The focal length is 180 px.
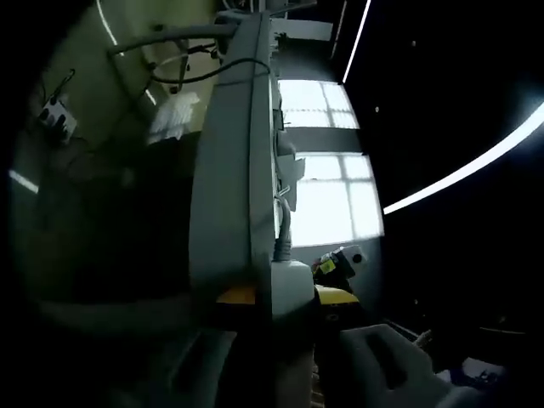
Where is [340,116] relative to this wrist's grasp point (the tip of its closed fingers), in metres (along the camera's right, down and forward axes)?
(1.231, -1.967, 3.319)

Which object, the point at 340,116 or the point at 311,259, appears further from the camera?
the point at 340,116

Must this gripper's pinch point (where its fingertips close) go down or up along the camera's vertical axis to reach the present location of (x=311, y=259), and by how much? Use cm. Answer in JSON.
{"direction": "down", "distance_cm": 75.4}

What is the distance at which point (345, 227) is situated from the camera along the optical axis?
2.634m

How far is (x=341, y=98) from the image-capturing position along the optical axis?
3.664 metres

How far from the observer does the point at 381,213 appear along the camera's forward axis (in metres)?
2.744

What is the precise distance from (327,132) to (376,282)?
2.845m

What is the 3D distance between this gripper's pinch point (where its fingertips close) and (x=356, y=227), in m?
2.782

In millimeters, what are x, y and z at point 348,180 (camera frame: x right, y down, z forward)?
(1101, -390, 2892)

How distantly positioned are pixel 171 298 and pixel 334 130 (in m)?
3.612

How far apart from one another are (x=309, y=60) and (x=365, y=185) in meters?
4.128

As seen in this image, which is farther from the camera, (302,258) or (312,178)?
(312,178)

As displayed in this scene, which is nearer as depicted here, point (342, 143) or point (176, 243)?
point (176, 243)

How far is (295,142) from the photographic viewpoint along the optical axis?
9.999ft

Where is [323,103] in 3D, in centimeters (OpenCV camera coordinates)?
(88.8, -227.9, 353.7)

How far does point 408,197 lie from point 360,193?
0.836 metres

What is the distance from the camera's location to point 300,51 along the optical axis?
4.090 metres

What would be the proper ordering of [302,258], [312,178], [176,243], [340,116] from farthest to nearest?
[340,116] > [312,178] > [302,258] > [176,243]

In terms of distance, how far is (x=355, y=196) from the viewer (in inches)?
110.43

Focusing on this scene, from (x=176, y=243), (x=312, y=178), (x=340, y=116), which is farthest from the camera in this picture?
(x=340, y=116)

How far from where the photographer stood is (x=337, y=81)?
12.643 ft

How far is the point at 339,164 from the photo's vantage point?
2.988m

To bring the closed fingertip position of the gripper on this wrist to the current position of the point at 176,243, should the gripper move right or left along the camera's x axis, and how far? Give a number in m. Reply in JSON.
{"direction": "left", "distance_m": 0.095}

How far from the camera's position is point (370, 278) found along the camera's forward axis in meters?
2.451

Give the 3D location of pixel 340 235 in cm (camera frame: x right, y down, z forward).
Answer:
(85.2, 47.8, 259.3)

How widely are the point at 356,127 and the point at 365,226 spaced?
2141 mm

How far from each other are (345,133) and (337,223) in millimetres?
1828
